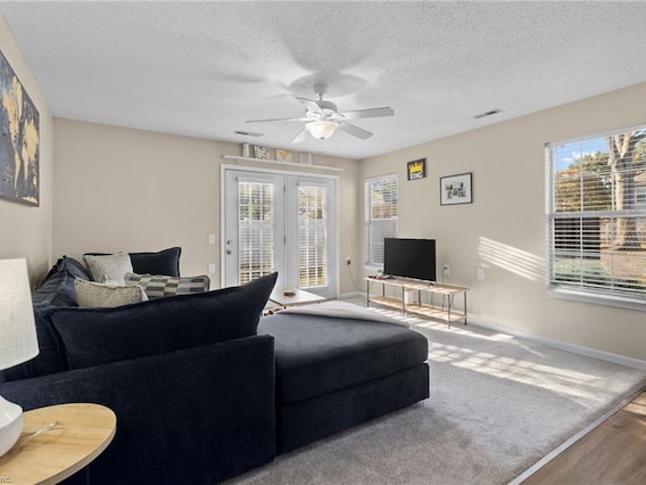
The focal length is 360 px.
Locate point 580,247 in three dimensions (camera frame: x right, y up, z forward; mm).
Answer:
(2611, -52, 3595)

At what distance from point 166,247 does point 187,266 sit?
369 mm

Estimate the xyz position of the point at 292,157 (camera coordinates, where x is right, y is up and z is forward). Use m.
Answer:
(-0.47, 1.35, 5.80)

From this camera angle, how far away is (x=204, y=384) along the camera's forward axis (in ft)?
5.48

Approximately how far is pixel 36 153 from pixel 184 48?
61.9 inches

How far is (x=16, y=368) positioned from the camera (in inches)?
56.4

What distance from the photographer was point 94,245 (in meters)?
4.41

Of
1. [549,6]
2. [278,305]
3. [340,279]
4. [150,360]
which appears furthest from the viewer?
[340,279]

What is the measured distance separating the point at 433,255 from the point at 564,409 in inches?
100

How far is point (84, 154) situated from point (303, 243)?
3.15 m

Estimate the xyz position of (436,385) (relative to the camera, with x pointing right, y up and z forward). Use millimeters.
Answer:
(895, -1125, 2835)

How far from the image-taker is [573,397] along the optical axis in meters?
2.58

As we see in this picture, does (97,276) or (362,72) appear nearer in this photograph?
(362,72)

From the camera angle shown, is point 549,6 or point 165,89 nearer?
point 549,6

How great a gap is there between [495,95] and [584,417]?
2.76m

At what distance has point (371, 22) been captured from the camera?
226 cm

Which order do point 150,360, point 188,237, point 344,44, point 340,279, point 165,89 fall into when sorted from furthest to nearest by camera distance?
point 340,279 > point 188,237 > point 165,89 > point 344,44 > point 150,360

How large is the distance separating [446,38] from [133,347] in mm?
2596

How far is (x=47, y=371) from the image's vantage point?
4.84ft

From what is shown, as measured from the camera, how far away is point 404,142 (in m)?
5.29

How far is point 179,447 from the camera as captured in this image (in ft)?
5.29

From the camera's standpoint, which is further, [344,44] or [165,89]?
[165,89]

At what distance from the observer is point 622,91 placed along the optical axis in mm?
3225
